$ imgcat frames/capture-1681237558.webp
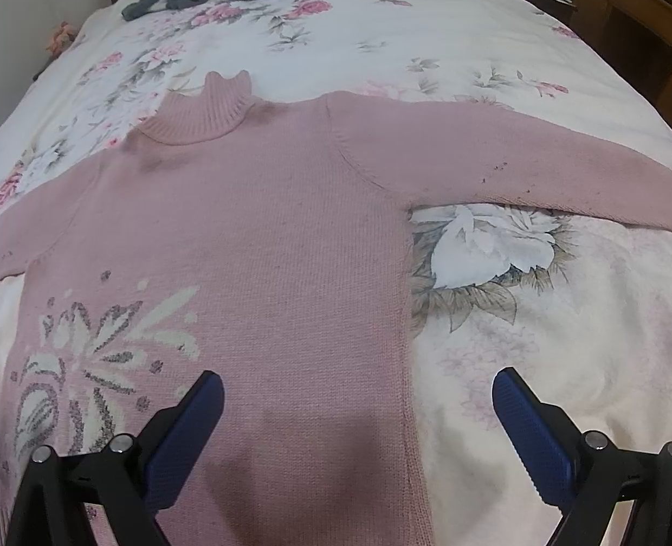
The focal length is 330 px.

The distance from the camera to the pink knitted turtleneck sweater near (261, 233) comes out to 27.5 centimetres.
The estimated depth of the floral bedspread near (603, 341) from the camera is 18.3 centimetres.
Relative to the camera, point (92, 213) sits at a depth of 31.5 centimetres.
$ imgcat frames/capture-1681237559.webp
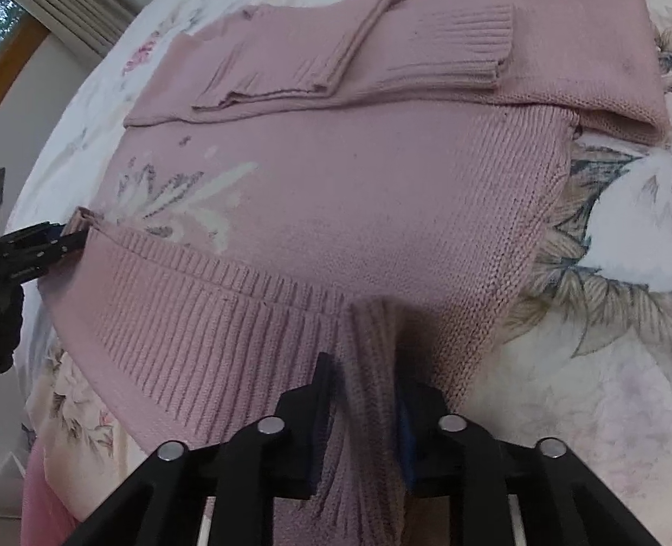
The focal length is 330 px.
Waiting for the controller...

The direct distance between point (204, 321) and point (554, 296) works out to 16.3 centimetres.
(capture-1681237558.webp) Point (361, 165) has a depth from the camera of 29.7 centimetres.
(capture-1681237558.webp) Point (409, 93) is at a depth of 34.9 centimetres.
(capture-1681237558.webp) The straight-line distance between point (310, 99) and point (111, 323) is 33.0 centimetres.
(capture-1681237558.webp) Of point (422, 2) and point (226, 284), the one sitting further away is point (422, 2).
